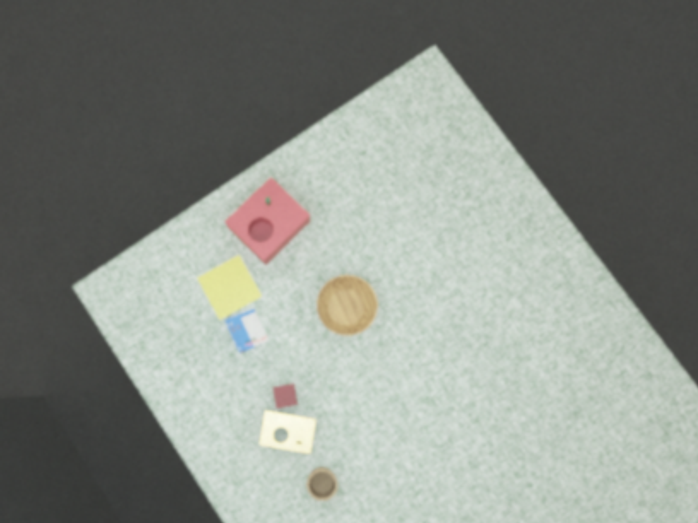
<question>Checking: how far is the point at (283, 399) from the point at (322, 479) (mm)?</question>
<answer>140 millimeters.</answer>
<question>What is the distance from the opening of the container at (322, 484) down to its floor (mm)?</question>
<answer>43 millimeters.</answer>
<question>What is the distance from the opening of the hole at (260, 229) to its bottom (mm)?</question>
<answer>38 millimeters.</answer>
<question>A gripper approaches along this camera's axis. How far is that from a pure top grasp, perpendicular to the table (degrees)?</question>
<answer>10°.</answer>
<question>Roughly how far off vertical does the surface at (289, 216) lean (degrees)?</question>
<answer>89°.</answer>
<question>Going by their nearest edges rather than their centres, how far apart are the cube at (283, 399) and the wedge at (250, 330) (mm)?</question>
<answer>70 millimeters.</answer>
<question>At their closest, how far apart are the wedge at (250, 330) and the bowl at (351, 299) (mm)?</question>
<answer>93 millimeters.</answer>
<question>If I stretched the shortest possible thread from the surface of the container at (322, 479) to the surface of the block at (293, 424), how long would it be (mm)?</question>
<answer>24 millimeters.</answer>
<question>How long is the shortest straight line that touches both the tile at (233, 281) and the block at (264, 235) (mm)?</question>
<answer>18 millimeters.</answer>
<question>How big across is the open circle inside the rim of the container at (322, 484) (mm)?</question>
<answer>39 millimeters.</answer>
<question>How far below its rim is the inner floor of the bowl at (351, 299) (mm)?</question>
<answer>32 millimeters.</answer>
